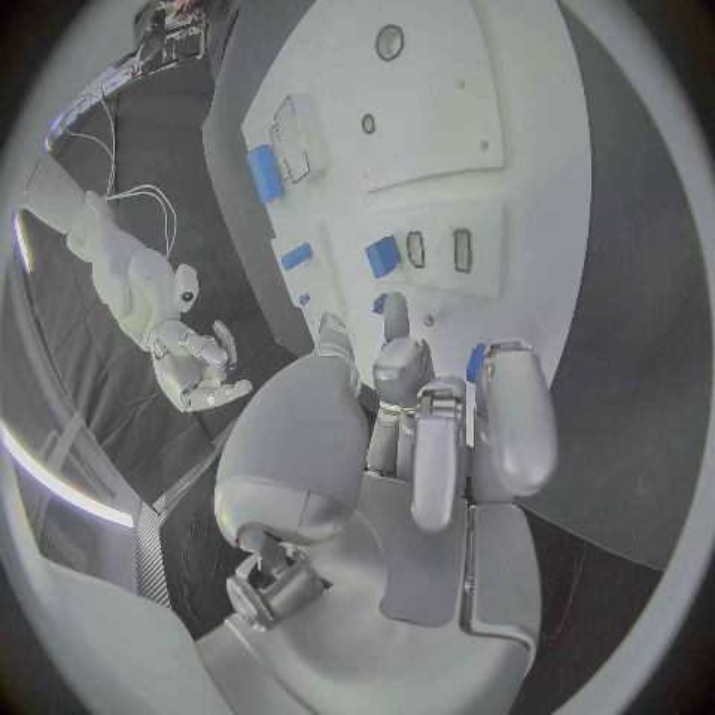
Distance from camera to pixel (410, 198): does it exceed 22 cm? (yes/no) No.
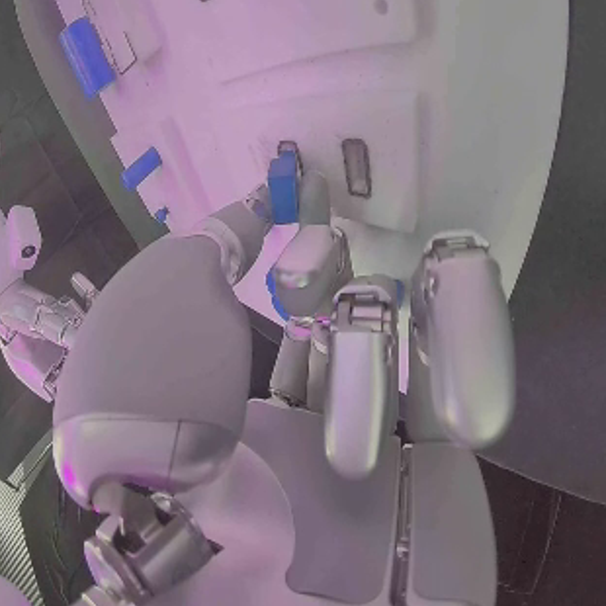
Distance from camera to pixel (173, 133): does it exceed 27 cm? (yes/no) No.
